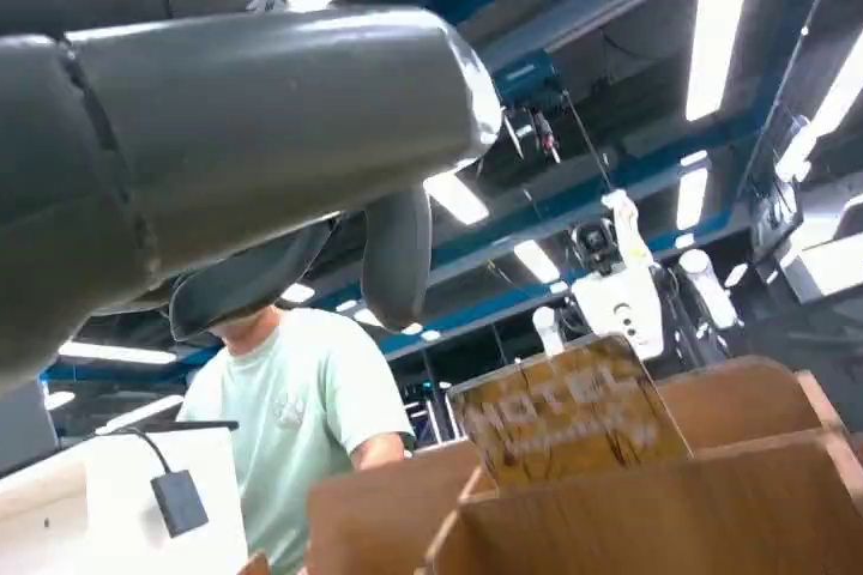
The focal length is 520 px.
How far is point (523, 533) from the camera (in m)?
0.160
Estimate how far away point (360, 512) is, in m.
0.227
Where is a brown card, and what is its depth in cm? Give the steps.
Position in the image: (569, 413)
Endpoints: (480, 455), (655, 389)
Span in the image = √((655 - 480)² + (455 - 389)²) = 187 px
Physical span ≈ 5.6 cm
Distance = focal length × physical span / span in the image = 520 × 5.6 / 187 = 15.6 cm
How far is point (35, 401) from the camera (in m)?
0.626
